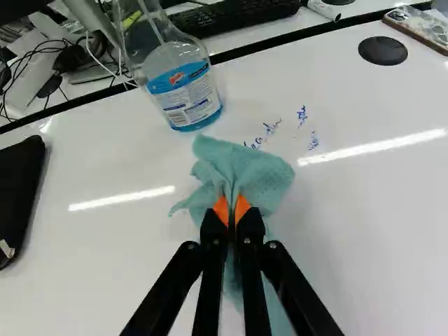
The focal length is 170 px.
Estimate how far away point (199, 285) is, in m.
0.220
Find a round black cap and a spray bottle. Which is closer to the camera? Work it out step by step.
Round black cap: pixel (383, 51), depth ~ 32.0 cm
Spray bottle: pixel (183, 87), depth ~ 24.2 cm
Depths: 24.2 < 32.0
Closer: spray bottle
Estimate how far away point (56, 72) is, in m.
0.466
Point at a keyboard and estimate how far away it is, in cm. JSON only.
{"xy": [235, 15], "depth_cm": 39.1}
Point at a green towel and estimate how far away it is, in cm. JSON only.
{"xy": [255, 172], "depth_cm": 16.0}
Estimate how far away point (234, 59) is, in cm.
38.4
